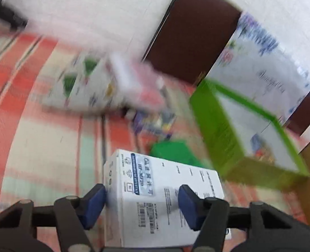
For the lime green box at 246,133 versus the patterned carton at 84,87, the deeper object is the lime green box.
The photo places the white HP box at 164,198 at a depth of 5.8 in.
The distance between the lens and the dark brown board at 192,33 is 18.6 in.
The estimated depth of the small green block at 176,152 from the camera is 11.2 in.
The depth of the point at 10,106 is 8.6 in.
